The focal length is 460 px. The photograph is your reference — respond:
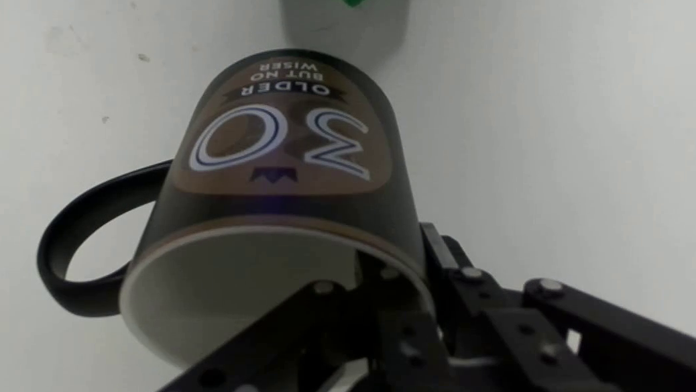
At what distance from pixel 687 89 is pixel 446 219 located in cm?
14.3

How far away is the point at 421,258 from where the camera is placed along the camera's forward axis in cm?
13.3

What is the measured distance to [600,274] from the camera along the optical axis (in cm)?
31.7

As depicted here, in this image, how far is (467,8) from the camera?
0.228m

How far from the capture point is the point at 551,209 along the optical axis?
11.36 inches

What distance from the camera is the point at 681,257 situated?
0.316 m

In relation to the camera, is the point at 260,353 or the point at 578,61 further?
the point at 578,61

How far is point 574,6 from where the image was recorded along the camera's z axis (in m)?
0.234

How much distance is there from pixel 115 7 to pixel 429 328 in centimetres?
20.7

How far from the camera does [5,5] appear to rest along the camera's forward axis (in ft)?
0.673

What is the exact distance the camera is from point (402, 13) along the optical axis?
0.742 ft

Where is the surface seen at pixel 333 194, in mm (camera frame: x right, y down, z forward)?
(-4, 0, 120)

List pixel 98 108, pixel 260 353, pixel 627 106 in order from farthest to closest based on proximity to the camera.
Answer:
1. pixel 627 106
2. pixel 98 108
3. pixel 260 353

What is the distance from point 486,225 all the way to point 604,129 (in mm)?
83

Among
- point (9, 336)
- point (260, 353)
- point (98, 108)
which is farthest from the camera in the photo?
point (9, 336)

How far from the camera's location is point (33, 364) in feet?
1.015

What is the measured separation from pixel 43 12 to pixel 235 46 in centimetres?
9.1

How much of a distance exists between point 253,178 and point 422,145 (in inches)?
6.21

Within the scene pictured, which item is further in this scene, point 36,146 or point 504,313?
point 36,146

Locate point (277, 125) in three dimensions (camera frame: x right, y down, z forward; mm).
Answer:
(-21, -21, 135)

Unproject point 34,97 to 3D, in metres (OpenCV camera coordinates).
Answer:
(-0.162, -0.051, 0.226)

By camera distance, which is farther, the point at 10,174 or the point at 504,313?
the point at 10,174

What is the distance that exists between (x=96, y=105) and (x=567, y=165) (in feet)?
0.863
